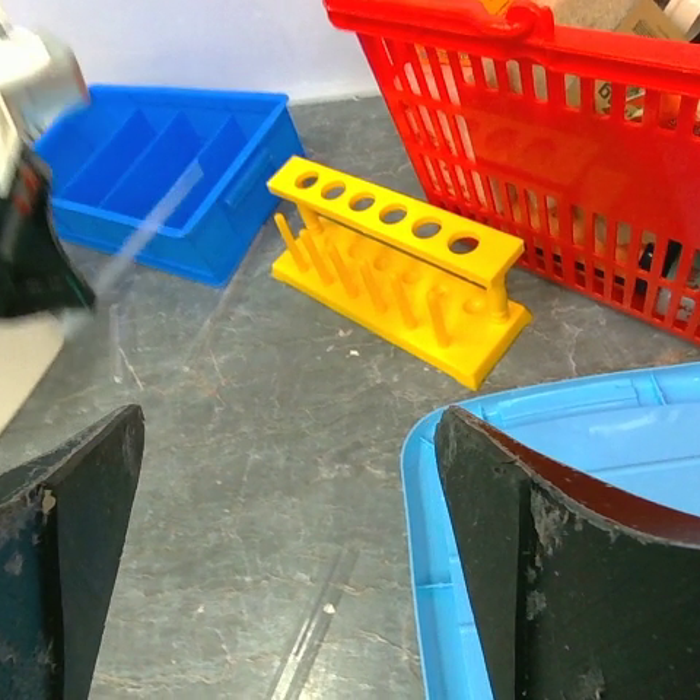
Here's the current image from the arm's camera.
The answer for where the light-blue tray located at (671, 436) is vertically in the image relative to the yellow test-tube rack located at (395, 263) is down.
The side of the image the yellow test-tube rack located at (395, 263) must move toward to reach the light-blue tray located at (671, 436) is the right.
